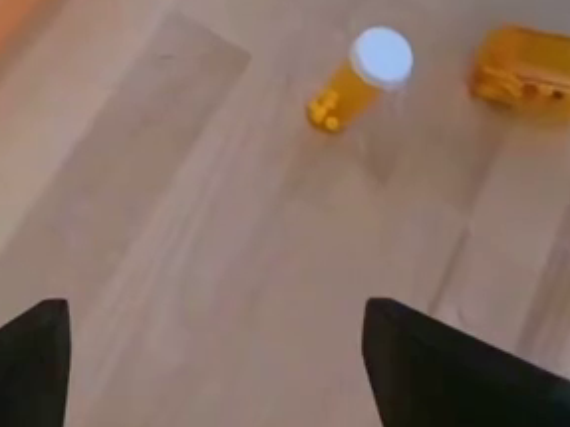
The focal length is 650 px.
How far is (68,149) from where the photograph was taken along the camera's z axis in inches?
11.41

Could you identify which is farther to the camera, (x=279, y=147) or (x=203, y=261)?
(x=279, y=147)

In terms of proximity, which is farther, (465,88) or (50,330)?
(465,88)

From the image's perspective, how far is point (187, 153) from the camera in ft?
1.020

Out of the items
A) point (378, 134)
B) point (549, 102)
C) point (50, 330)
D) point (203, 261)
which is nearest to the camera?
point (50, 330)

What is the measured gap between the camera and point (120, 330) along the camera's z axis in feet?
0.904

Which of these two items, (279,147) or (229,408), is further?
(279,147)

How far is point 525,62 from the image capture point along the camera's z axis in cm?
36.7

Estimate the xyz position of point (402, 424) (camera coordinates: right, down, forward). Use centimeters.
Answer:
(1.6, 3.0, 9.7)

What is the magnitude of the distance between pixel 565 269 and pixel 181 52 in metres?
0.229

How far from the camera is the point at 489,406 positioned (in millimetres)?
77

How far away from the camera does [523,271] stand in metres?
0.358

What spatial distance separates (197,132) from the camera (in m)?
0.316

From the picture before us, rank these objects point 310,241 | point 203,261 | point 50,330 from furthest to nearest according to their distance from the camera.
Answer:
1. point 310,241
2. point 203,261
3. point 50,330

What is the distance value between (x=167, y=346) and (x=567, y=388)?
0.222m

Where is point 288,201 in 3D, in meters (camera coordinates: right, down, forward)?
(0.001, -0.006, 0.323)

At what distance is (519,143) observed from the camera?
382mm

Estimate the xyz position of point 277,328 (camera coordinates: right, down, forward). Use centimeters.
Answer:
(-0.5, 5.3, 30.2)

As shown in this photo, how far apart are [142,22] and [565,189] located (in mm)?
245

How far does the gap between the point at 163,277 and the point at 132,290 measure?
16 mm

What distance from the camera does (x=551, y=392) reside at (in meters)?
0.078

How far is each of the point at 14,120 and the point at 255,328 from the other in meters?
0.148

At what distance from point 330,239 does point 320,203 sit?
18 mm
